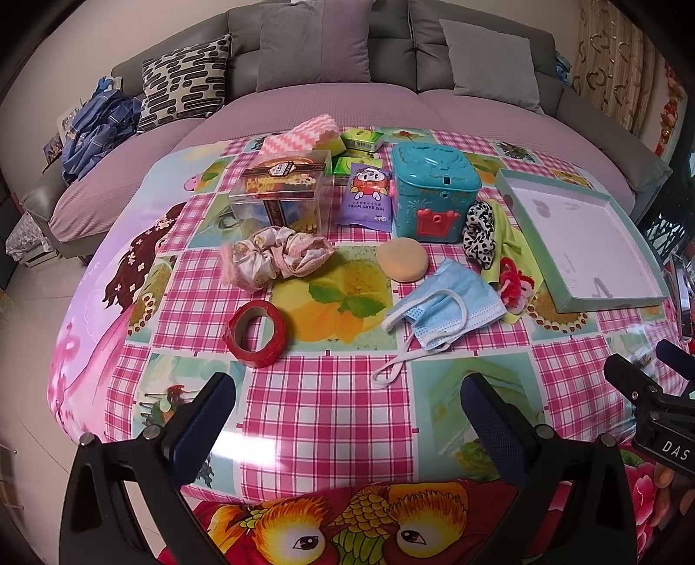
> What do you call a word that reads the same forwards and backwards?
It is called a palindrome.
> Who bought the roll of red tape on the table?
The photo can't show that.
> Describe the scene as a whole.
A table with a colourful checked and fruit-patterned cover stands in front of a grey sofa with mauve seat covers and cushions. Various small household items are spread over the table, including boxes, hair accessories and a shallow tray-like lid. Dark gripper jaws reach in from the bottom of the view.
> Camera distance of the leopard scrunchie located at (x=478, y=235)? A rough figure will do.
The range from the camera to the leopard scrunchie located at (x=478, y=235) is 220mm.
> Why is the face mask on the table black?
It isn't black; it's light blue.
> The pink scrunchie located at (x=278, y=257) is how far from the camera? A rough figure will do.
Looking through the camera, the pink scrunchie located at (x=278, y=257) is about 233mm away.
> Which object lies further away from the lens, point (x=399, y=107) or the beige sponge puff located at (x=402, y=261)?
Depth comparison of point (x=399, y=107) and the beige sponge puff located at (x=402, y=261): the farther is point (x=399, y=107).
